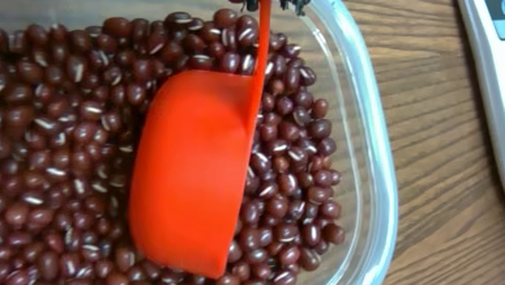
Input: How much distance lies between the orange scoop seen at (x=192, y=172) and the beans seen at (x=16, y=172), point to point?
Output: 2.2 inches
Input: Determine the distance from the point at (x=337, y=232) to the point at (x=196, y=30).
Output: 3.1 inches
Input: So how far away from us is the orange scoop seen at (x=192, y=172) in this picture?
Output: 4.4 inches
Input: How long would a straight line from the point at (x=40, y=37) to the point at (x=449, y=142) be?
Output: 9.8 inches
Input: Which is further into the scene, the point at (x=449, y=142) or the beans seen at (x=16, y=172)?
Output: The point at (x=449, y=142)
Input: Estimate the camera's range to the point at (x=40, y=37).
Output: 4.6 inches
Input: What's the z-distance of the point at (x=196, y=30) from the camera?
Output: 5.3 inches
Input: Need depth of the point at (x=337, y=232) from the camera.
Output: 5.4 inches
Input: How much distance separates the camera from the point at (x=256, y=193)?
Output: 5.4 inches
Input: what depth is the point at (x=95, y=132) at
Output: 5.1 inches
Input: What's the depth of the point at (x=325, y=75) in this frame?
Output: 5.6 inches
